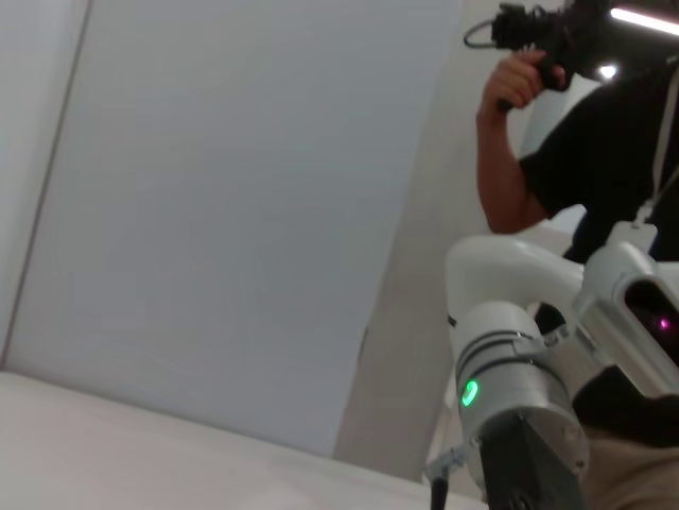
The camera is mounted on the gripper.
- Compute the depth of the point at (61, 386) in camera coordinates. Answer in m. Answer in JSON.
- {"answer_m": 0.751}
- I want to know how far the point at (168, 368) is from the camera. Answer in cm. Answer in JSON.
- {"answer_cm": 76.7}
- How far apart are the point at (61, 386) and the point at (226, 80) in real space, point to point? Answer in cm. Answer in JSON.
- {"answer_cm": 39.9}
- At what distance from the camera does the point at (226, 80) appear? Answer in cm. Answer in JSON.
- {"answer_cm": 73.6}
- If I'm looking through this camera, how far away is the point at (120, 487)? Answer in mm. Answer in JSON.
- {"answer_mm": 545}
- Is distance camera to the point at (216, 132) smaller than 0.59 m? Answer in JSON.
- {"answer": false}
